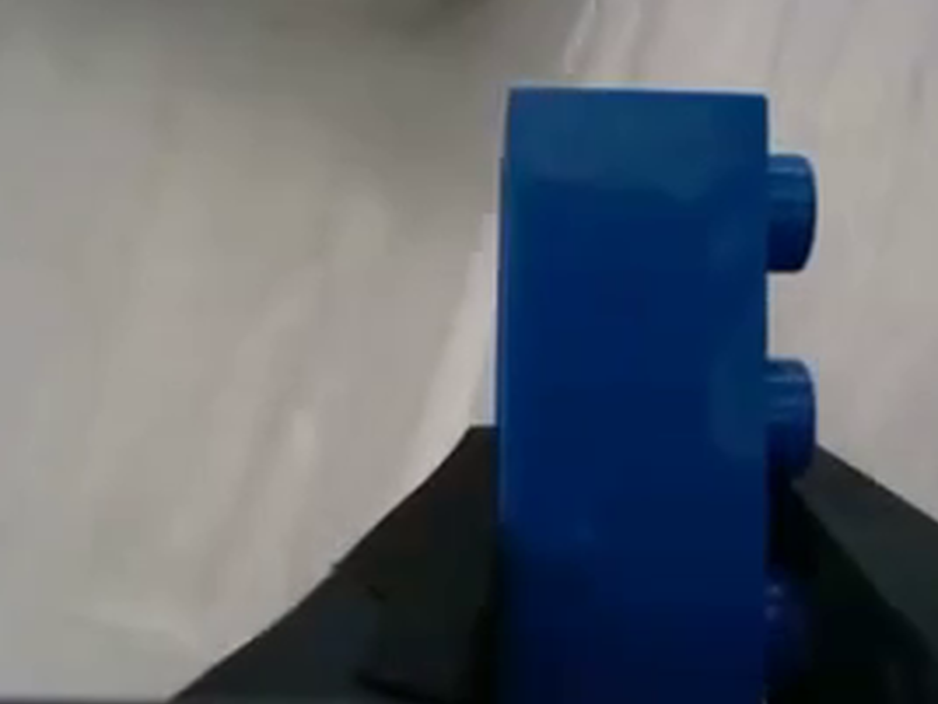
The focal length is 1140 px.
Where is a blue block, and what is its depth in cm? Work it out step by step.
Pixel: (659, 211)
Endpoints: (500, 501), (766, 504)
Apparent size = √((766 - 500)² + (504 - 501)²) = 266 px
Actual size ≈ 2.0 cm
Distance from the camera = focal length × actual size / apparent size = 1140 × 2.0 / 266 = 8.6 cm
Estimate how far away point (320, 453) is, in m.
0.179
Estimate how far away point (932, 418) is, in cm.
17.2
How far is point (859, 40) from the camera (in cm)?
18.6
